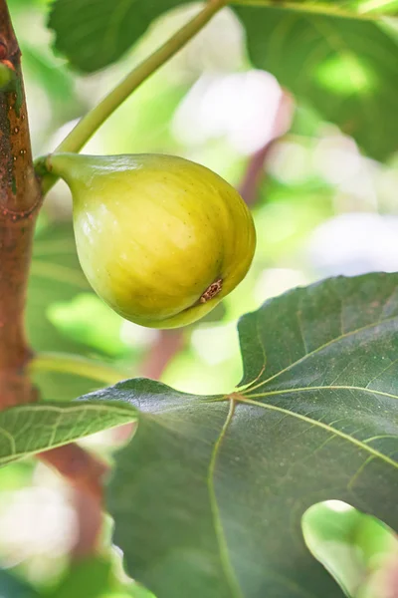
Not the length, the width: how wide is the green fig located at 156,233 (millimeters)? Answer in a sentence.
The width of the green fig located at 156,233 is 41 millimeters.
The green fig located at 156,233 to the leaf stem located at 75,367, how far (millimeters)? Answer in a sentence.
A straight line from the green fig located at 156,233 to the leaf stem located at 75,367 would be 101 millimeters long.
